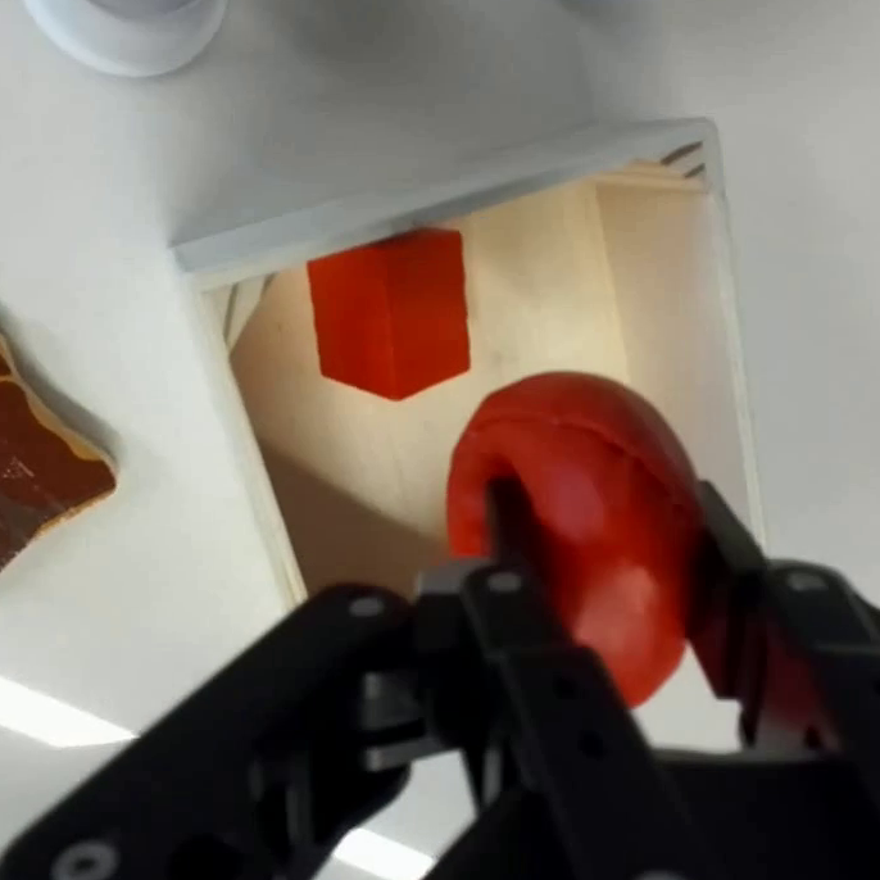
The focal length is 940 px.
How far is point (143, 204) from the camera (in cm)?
24.9
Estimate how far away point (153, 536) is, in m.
0.277
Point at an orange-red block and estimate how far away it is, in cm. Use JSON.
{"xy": [386, 286], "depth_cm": 24.1}
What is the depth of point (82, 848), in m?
0.082
